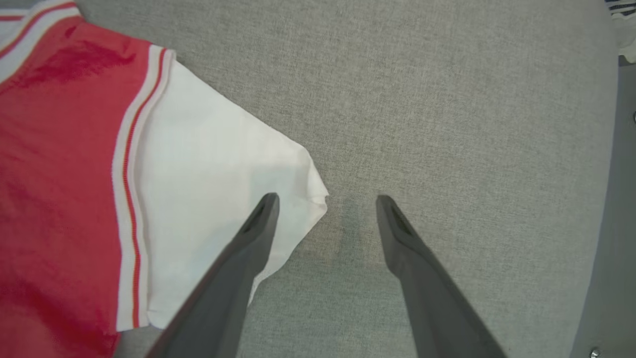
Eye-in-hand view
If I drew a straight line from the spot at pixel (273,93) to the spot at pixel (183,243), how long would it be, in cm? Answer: 10.4 cm
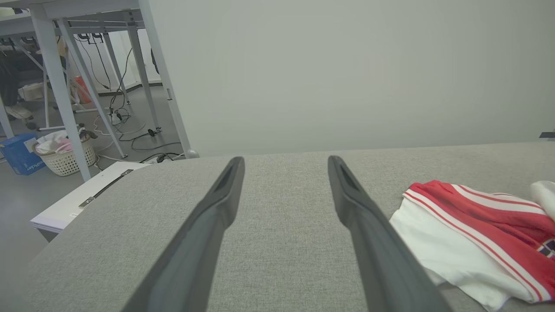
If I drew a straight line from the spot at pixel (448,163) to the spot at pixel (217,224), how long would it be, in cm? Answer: 44.6 cm
